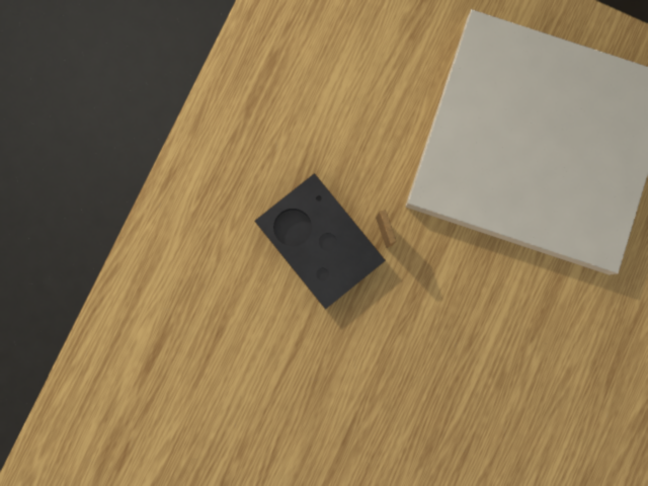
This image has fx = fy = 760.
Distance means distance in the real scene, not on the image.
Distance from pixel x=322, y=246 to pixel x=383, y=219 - 7.8 cm
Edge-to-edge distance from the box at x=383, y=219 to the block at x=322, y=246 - 1.1 cm
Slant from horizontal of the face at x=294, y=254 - 0 deg
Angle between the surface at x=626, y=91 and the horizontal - 0 deg
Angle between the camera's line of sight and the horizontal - 85 deg
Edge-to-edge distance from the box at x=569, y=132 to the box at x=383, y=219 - 2.8 cm
